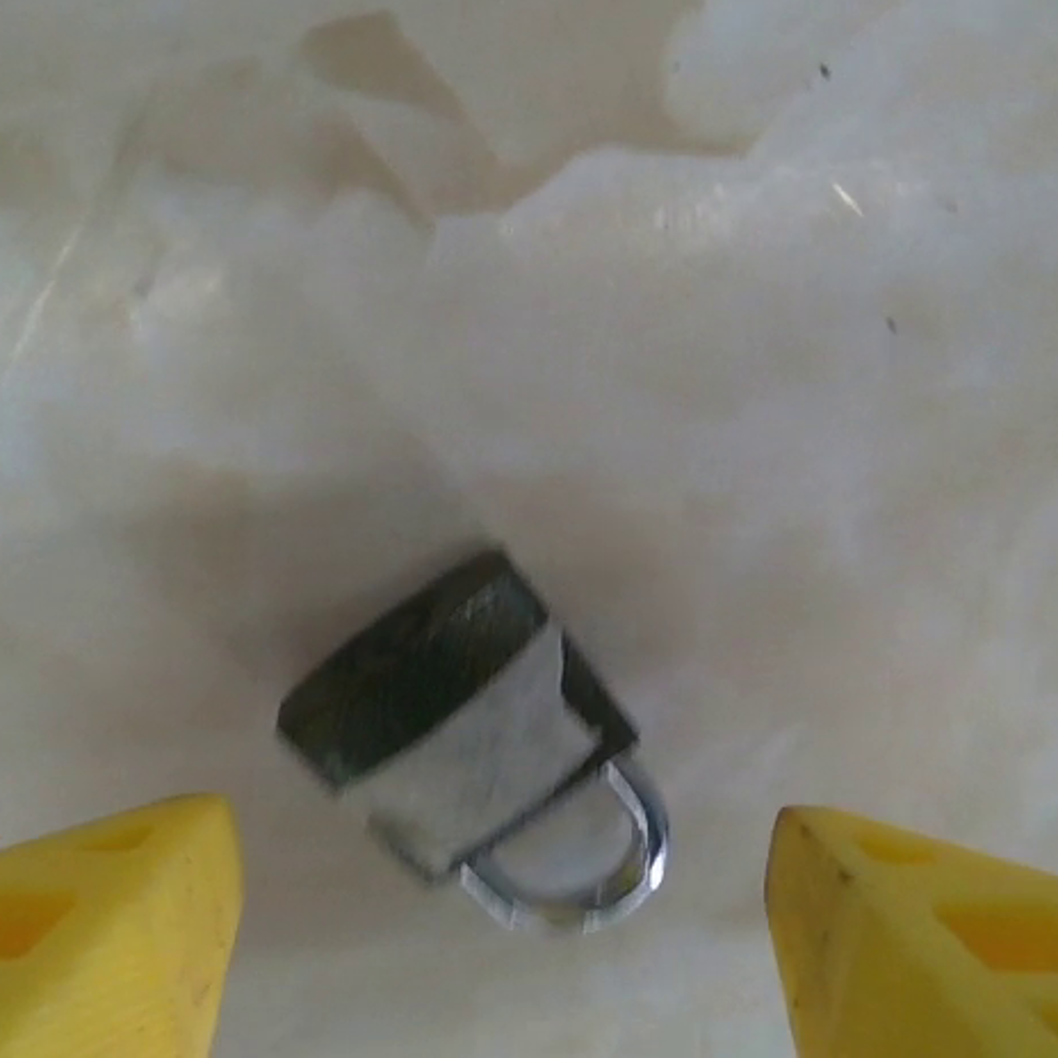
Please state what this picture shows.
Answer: The picture shows a padlock with a shiny metal shackle lying on a pale, mottled surface, with two yellow gripper fingers at the lower edges.
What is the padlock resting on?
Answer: The padlock is resting on a pale, glossy surface with a mottled pattern.
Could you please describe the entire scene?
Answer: A padlock with a dark and grey body and a shiny, curved shackle lies on a glossy surface mottled in cream, beige and grey. Two yellow gripper fingers extend into view from the lower left and lower right. A few small dark specks are visible on the surface towards the upper right.
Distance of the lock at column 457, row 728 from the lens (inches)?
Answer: 3.8
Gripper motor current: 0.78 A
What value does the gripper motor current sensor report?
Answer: The gripper motor current sensor reports 0.78 A.
